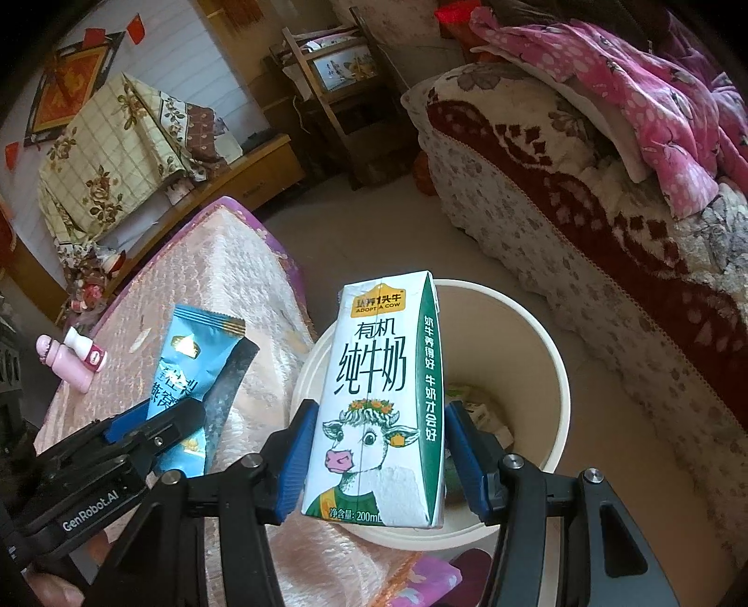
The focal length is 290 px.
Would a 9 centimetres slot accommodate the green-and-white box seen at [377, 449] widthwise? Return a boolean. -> True
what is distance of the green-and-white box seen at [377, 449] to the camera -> 3.6 inches.
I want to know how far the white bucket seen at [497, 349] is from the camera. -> 12.1 inches.
